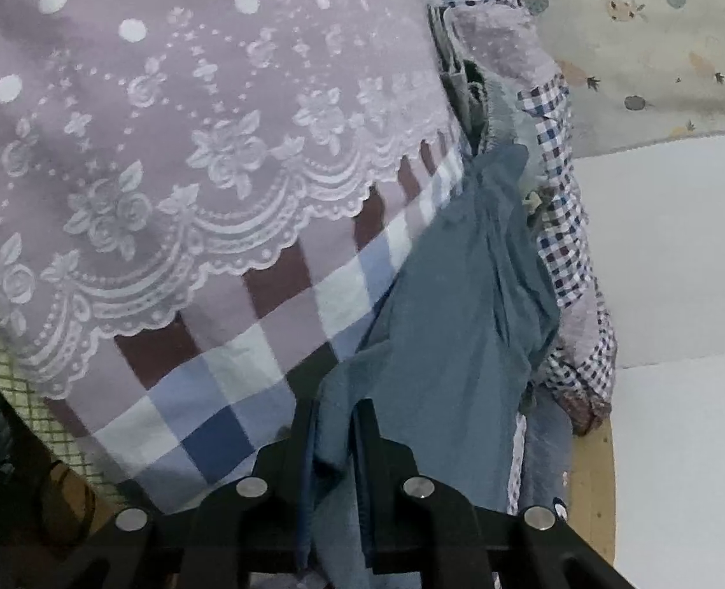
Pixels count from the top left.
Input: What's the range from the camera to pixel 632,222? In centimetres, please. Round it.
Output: 129 centimetres.
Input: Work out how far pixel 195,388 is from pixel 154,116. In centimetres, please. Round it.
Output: 9 centimetres.
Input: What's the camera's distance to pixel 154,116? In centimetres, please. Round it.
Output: 9 centimetres.
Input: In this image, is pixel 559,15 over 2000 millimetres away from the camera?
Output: No.
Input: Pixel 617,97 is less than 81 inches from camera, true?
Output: Yes.
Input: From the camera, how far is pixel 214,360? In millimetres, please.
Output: 124 millimetres.
